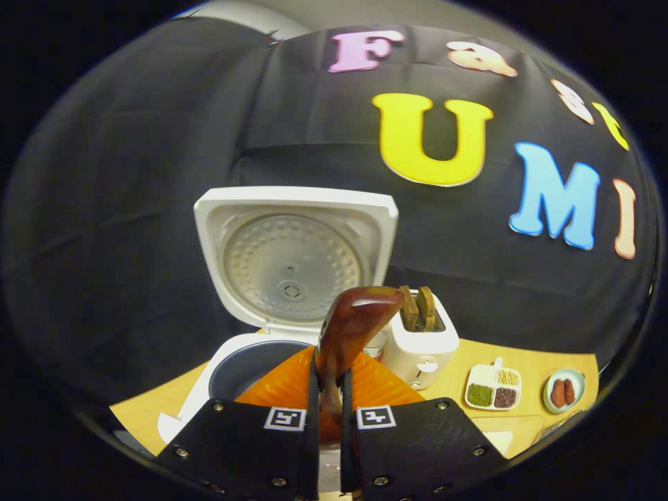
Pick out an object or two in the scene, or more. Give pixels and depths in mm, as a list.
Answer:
- white toaster (421, 344): 303 mm
- grey inner pot (243, 369): 261 mm

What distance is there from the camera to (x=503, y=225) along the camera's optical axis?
0.465 m

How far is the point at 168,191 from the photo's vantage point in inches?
26.90

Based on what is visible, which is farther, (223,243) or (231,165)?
(231,165)

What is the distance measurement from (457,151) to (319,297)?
524 mm

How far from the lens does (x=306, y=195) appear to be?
212 mm

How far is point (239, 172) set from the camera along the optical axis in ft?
2.415

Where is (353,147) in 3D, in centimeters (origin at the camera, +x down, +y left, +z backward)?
(-32.1, -5.4, -55.7)

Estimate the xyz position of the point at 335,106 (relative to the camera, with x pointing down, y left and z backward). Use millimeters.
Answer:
(-485, -9, -531)

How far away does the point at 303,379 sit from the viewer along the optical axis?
93 millimetres

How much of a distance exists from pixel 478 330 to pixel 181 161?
1272 mm

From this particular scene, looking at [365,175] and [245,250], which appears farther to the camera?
[365,175]

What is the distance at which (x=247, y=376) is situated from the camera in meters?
0.264

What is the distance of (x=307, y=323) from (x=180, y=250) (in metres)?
0.802

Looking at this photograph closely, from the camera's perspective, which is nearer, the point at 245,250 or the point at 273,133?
the point at 245,250

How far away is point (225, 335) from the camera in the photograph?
973 millimetres

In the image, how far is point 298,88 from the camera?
0.552m

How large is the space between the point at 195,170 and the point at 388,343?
0.939 m
